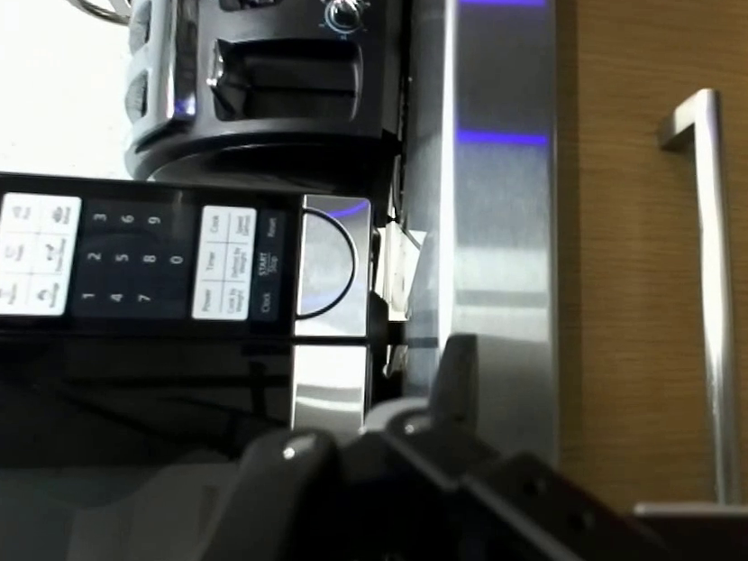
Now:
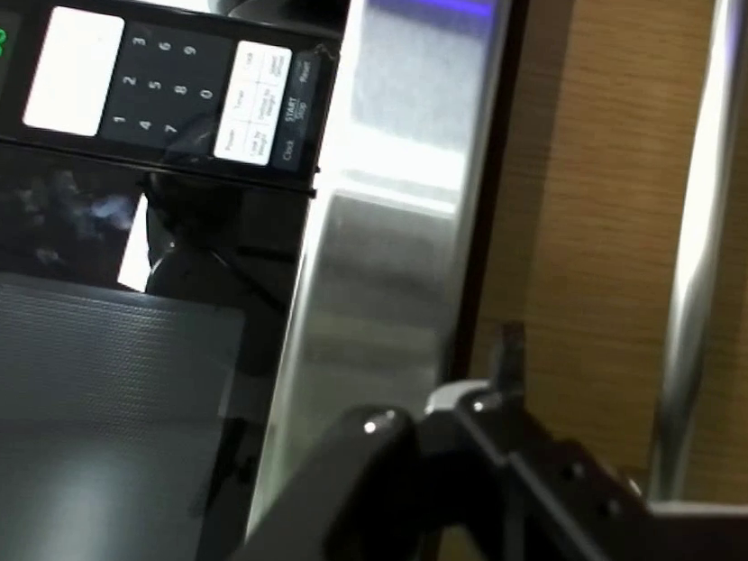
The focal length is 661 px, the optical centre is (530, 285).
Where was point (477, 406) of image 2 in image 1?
on the gripper
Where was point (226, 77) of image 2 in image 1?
[195, 241]
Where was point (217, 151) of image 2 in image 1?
[195, 313]
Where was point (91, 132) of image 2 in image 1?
[59, 311]
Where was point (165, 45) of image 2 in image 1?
[128, 218]
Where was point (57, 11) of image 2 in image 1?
[8, 197]
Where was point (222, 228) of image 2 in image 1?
[206, 386]
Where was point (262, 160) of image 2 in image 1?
[241, 316]
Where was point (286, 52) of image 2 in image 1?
[251, 211]
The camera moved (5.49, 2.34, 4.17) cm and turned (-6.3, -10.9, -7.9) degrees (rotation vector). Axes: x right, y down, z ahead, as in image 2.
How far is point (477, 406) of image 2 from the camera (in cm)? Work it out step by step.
Match in image 1: it moves with the camera, so can't triangulate
Estimated depth ≈ 12.0 cm
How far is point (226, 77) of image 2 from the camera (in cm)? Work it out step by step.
Match in image 1: (195, 241)
Lens distortion: small
Corrected for the turn = (195, 241) rotated by (6.3, 10.9, 7.9) degrees = (350, 138)
Disparity in x = 350 - 226 = 124 px
Pixels from centre = 350 - 530 = -180 px
Depth = (focal length * move right - pixels from centre * move ahead) / disparity = (661 * 5.49 - (-180) * 4.17) / 124 = (3628.89 - (-750.6)) / 124 = 4379.49 / 124 = 35.3 cm
